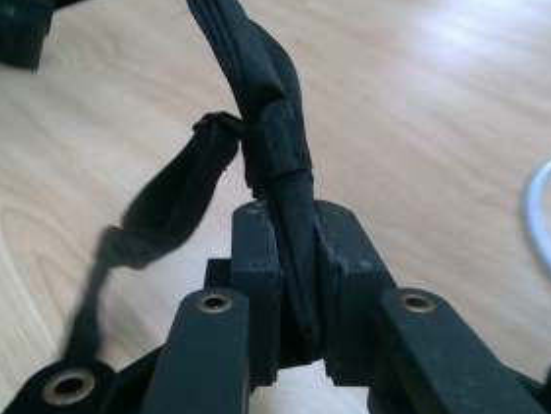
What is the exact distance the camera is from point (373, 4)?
1.166 feet

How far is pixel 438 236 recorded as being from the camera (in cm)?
20.3

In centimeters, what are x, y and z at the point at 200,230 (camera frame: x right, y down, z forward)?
(-3.5, 1.1, 20.0)

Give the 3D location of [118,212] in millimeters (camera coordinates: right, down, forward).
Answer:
(-77, 3, 205)

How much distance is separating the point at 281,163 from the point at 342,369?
0.04 m

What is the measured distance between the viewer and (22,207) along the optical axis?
0.672ft

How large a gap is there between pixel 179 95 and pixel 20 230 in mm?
125

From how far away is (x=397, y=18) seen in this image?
342mm

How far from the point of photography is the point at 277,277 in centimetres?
7.6

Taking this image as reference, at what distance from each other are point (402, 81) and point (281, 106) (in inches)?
8.77

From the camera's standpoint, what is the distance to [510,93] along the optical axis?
28.1cm

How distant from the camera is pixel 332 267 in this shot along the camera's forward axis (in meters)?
0.08

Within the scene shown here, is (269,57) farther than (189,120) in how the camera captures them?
No

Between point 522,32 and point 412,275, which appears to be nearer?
point 412,275

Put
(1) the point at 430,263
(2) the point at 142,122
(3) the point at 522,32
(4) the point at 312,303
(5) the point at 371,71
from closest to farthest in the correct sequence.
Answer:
(4) the point at 312,303 → (1) the point at 430,263 → (2) the point at 142,122 → (5) the point at 371,71 → (3) the point at 522,32

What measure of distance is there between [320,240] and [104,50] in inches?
10.98

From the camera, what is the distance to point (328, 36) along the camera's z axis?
12.62 inches
